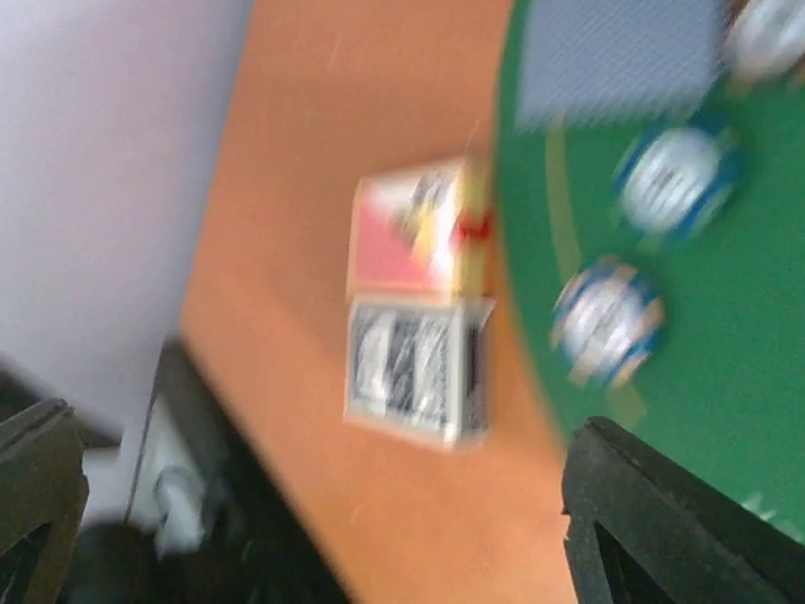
the move, not forward, that aims the claw at the blue lattice-backed playing card at [622, 39]? Use cm.
11.4 centimeters to the right, then 3.5 centimeters up.
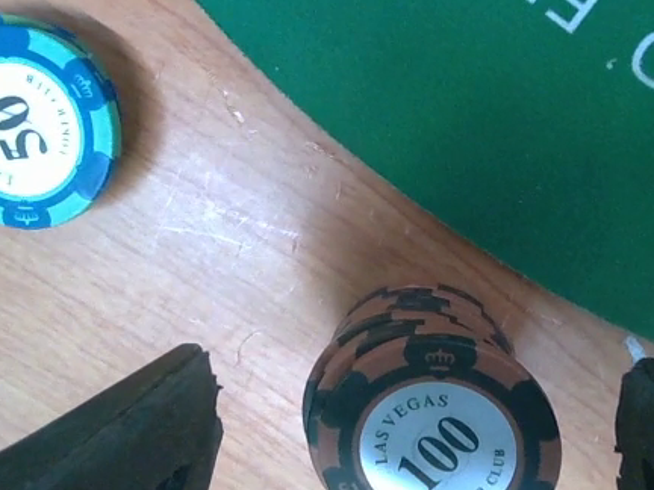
the move, not forward, that aims the claw at the chip at [26, 126]? Use cm.
7.7 centimeters to the left, then 3.1 centimeters up.
